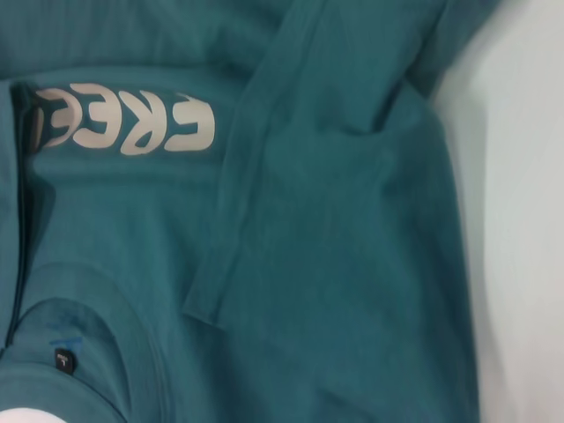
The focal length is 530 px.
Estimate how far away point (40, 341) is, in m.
0.37
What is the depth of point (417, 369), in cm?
23.7
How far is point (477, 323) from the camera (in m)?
0.24
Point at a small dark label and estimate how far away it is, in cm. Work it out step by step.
Location: (65, 361)
Edge pixels: (65, 350), (65, 373)
Apparent span = 373 - 350 = 23 px
Physical span ≈ 1.5 cm
Depth = focal length · physical span / apparent span = 530 · 1.5 / 23 = 34.6 cm
